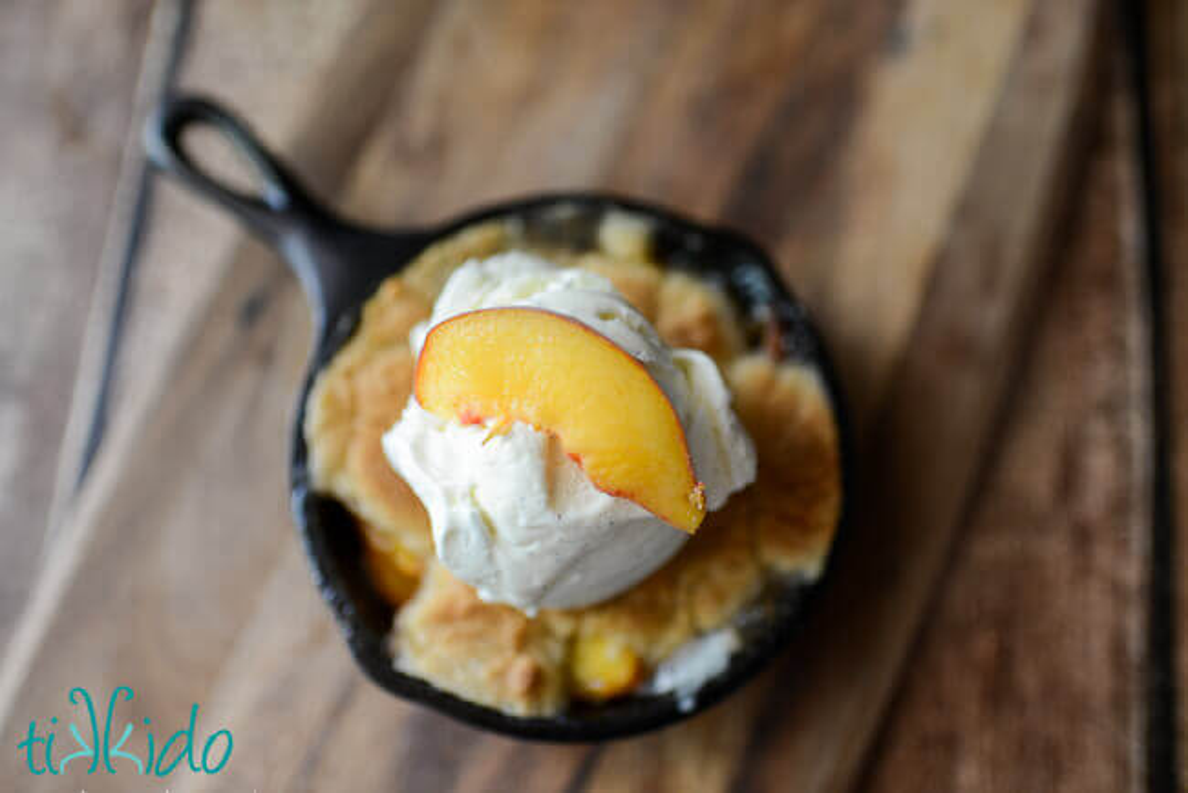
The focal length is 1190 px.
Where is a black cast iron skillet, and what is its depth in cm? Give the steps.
Position in the image: (339, 311)
Endpoints: (185, 97), (755, 667)
Span in the image = sqrt((755 - 185)^2 + (667 - 97)^2) = 806 px
Actual span ≈ 19.8 cm
Distance = focal length * actual span / span in the image = 1190 * 19.8 / 806 = 29.2 cm
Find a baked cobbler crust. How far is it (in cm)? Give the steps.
Position in the image: (638, 613)
Endpoints: (320, 488), (839, 481)
Span in the image = sqrt((839 - 320)^2 + (488 - 481)^2) = 519 px
Actual span ≈ 11.9 cm
Distance = focal length * actual span / span in the image = 1190 * 11.9 / 519 = 27.3 cm
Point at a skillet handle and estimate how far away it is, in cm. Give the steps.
Position in the image: (280, 209)
Endpoints: (156, 114), (375, 285)
Span in the image = sqrt((375 - 156)^2 + (285 - 114)^2) = 278 px
Actual span ≈ 7.1 cm
Distance = focal length * actual span / span in the image = 1190 * 7.1 / 278 = 30.4 cm
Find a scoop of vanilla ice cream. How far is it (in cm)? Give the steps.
Position in the image: (527, 468)
Endpoints: (512, 603), (607, 282)
Span in the image = sqrt((607 - 512)^2 + (603 - 282)^2) = 335 px
Actual span ≈ 6.9 cm
Distance = focal length * actual span / span in the image = 1190 * 6.9 / 335 = 24.5 cm
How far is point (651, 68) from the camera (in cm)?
35.3
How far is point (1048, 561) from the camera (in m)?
0.330
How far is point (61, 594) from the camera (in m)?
0.317
